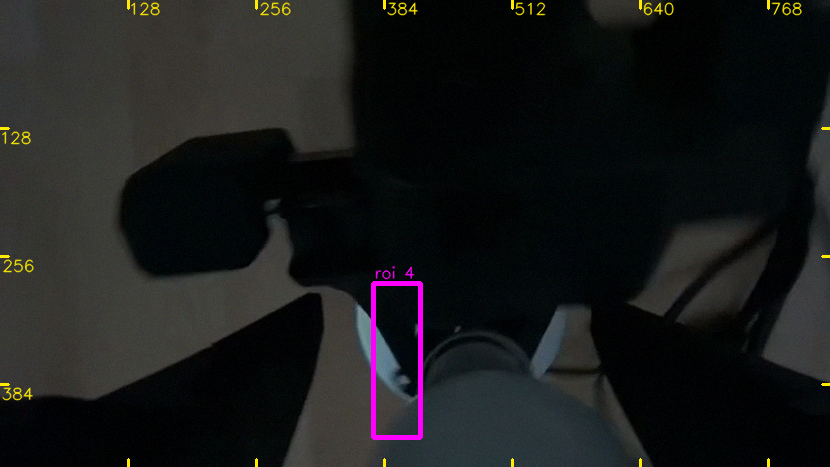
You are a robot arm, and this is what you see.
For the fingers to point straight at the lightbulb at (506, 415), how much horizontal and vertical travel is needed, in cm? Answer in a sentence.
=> Move 0.6cm right and 0.3cm down to align with the lightbulb at (506, 415).
